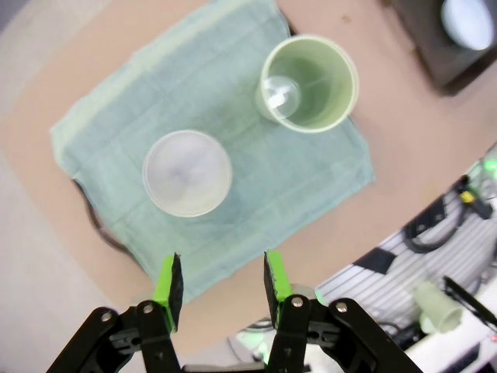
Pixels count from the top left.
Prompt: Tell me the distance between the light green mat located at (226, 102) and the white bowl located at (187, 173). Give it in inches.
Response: Best guess: 4.6in.

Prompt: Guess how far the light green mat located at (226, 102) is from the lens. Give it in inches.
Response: Approximately 15.1in.

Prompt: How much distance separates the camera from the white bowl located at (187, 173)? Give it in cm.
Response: Close to 40.7cm.

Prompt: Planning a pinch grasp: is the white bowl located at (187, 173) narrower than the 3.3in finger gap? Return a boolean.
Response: False

